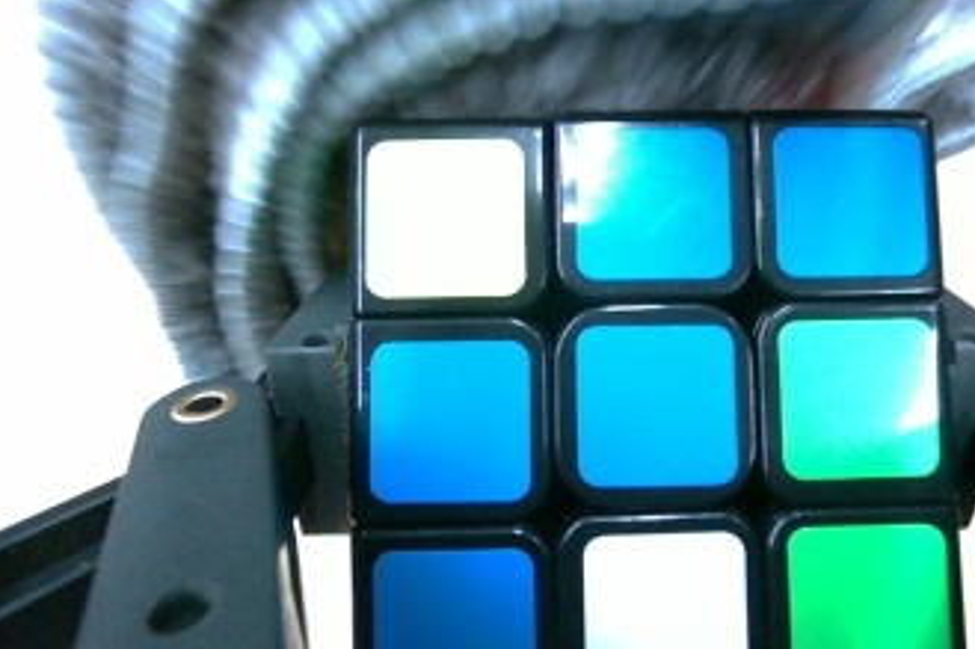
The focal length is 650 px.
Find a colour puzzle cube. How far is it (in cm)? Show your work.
Position in the image: (653, 472)
Edge pixels: (354, 380), (943, 380)
Size in pixels = 943 − 354 = 589 px
Physical size ≈ 6.6 cm
Depth = focal length × physical size ÷ size in pixels = 650 × 6.6 ÷ 589 = 7.3 cm
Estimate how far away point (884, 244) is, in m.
0.072
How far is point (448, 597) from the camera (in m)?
0.071
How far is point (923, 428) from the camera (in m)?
0.072
